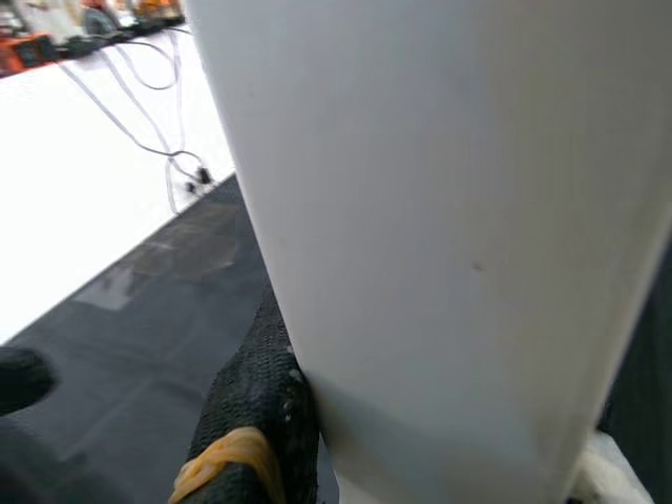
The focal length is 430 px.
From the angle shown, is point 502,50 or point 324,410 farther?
point 324,410

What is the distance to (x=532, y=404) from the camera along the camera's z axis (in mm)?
60

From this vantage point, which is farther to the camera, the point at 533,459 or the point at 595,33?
the point at 533,459

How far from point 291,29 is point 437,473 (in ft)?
0.216

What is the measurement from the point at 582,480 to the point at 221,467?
5.1cm

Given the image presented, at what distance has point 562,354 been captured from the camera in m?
0.056

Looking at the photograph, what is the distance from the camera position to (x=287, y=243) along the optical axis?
0.202 ft

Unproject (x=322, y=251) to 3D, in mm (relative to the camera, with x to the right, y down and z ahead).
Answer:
(-2, 1, 60)

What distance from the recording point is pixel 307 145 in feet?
0.174

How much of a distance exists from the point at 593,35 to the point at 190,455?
0.223 ft

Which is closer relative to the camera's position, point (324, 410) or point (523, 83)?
point (523, 83)

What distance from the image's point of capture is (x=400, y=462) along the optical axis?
0.225 ft

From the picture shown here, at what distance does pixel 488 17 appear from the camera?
0.129ft

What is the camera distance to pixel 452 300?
0.188 feet

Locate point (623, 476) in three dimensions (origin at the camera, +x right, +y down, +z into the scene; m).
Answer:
(0.041, 0.033, 0.061)

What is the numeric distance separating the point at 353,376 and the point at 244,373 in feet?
0.055

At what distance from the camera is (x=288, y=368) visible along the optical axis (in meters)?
0.063

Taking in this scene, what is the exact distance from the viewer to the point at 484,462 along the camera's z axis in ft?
0.201

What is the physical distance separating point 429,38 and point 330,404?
0.053m

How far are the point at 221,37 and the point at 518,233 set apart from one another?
0.042m

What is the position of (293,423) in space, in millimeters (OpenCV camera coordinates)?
(-6, 25, 59)
